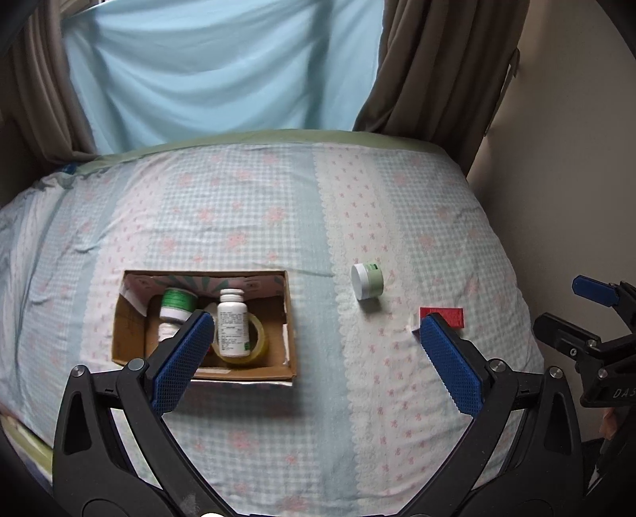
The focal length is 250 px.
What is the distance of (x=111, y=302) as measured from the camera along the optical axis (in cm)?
39.2

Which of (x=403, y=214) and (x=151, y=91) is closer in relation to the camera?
(x=403, y=214)

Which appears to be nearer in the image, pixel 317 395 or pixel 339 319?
pixel 317 395

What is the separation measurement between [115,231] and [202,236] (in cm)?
28.3

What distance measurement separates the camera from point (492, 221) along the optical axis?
76.5 centimetres

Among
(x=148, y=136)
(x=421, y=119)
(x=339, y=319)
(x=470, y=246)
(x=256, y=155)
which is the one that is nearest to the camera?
(x=339, y=319)

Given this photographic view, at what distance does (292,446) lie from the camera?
0.997ft

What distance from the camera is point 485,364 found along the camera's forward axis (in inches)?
2.53

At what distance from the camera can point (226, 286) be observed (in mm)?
391

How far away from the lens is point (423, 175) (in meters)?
0.668

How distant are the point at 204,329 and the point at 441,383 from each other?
0.459 metres

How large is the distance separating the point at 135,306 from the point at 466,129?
3.694 ft

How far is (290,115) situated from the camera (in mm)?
901

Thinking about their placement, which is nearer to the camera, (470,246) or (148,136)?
(470,246)

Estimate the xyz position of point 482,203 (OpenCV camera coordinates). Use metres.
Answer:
(0.650, -0.158, 0.810)

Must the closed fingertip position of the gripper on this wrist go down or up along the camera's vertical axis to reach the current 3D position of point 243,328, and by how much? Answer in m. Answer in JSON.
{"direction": "down", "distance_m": 0.094}

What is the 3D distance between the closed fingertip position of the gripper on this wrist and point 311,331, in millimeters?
323

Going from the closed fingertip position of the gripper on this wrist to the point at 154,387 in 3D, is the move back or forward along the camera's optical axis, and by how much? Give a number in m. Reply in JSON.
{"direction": "back", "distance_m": 0.072}

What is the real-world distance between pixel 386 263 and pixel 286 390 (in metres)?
0.325

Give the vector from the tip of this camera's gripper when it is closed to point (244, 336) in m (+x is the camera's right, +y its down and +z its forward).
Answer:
(-0.114, 0.106, 0.211)

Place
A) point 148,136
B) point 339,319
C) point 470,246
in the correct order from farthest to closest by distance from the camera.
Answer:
point 148,136
point 470,246
point 339,319

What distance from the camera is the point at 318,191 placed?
1.969 ft

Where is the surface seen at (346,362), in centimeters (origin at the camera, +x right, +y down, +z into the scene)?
(4.8, 21.2, 39.9)

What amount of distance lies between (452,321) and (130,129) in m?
1.359

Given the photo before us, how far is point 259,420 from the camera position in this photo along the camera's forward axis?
32.6 centimetres

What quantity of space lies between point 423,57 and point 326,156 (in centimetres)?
43.6

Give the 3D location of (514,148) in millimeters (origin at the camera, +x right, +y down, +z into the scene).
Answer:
(672, -327, 598)
